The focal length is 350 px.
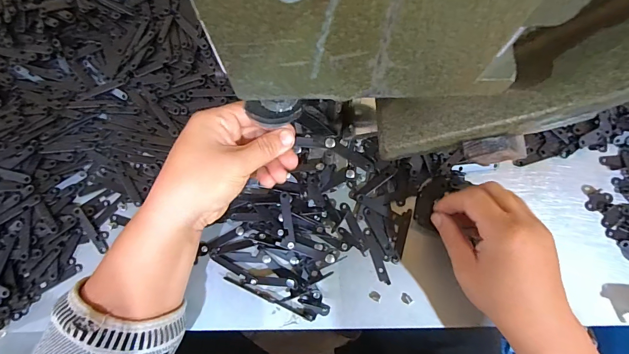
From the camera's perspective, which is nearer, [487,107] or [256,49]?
[256,49]

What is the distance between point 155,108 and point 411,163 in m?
0.267

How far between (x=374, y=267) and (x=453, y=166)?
126mm

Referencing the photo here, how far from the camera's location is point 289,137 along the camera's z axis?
0.291 meters

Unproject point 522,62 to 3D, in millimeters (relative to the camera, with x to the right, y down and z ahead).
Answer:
(81, -45, 138)

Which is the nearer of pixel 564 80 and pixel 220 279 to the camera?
pixel 564 80

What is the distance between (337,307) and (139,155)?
0.247 meters

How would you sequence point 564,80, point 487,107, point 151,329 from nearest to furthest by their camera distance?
point 564,80
point 487,107
point 151,329

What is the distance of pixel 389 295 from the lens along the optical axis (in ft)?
1.066

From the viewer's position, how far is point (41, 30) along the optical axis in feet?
1.195

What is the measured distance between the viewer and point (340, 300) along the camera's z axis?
326mm

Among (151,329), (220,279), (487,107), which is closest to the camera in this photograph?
(487,107)

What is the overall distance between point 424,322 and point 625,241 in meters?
0.211

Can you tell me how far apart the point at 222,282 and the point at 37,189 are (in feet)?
0.657

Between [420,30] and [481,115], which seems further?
[481,115]

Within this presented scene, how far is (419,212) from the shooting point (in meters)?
0.343

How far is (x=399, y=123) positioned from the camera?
0.616 ft

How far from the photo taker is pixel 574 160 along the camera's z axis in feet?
1.163

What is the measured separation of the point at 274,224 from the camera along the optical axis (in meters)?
0.328

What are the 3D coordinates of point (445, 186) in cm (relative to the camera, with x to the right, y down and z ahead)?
(12.8, 1.0, 34.4)

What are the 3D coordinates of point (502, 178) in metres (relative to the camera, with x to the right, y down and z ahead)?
(0.190, 0.001, 0.356)

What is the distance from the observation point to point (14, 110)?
35.5 centimetres

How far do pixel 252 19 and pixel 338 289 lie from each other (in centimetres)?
28.4
